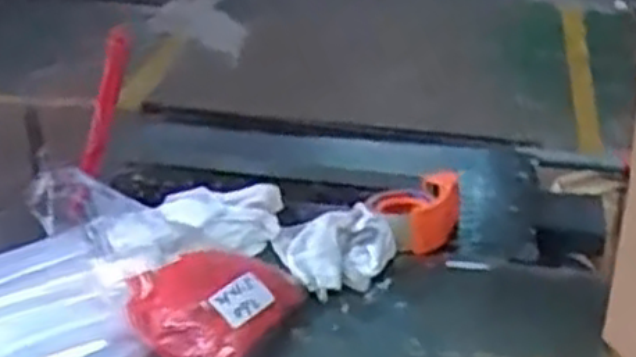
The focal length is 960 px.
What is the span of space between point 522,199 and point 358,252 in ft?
1.153

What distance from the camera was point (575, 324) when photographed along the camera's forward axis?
96.6 cm

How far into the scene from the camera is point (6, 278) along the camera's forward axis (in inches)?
41.37

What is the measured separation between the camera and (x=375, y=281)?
1.084 meters

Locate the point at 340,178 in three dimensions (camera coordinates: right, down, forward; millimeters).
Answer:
(35, 0, 1434)

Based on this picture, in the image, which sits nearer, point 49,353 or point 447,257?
point 49,353

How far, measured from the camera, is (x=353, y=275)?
107.5 cm

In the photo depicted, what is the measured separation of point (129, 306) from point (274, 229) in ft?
0.793

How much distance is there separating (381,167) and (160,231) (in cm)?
46.5

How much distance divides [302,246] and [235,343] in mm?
180

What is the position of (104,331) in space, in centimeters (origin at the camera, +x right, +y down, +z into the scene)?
(-21.2, 15.3, 96.8)

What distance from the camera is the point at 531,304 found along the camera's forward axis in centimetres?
99.0

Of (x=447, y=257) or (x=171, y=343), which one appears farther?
(x=447, y=257)

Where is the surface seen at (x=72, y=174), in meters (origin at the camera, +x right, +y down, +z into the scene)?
(-0.241, -0.003, 0.967)

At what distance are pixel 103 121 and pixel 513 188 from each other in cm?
56.0

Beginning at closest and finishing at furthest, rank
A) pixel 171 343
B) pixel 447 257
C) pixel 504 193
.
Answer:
1. pixel 171 343
2. pixel 447 257
3. pixel 504 193

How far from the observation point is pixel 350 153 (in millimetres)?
1438

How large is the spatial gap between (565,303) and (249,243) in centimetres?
36.9

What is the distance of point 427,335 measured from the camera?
0.975m

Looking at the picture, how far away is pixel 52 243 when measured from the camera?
1.055 meters

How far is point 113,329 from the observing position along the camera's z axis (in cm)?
96.8

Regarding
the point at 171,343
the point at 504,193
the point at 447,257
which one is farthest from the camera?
the point at 504,193
